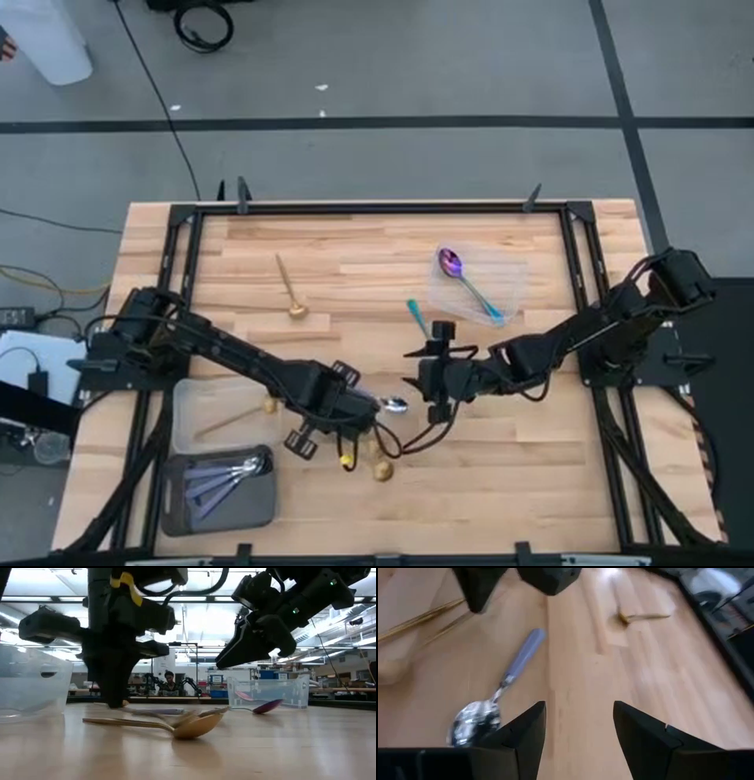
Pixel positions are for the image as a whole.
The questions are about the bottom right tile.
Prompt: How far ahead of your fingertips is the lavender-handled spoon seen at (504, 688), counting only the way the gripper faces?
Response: 8.0 cm

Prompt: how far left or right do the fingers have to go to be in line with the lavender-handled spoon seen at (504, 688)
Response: 7.2 cm to the left

